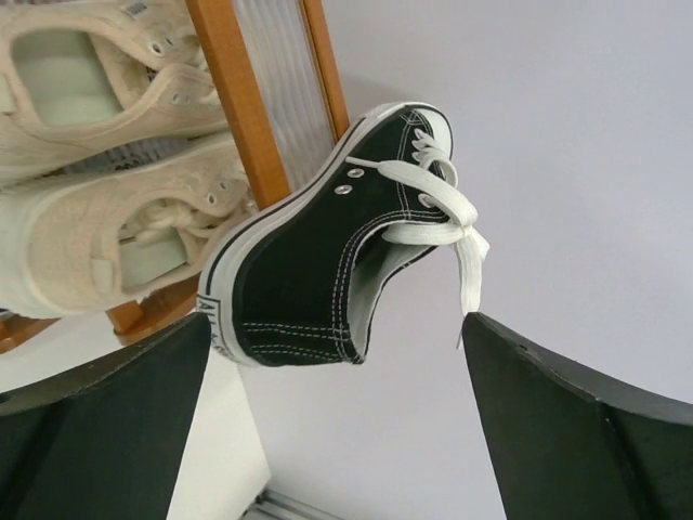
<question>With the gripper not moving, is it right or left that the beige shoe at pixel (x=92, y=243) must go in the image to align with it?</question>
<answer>Right.</answer>
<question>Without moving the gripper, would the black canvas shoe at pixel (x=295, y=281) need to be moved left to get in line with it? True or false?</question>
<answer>False.</answer>
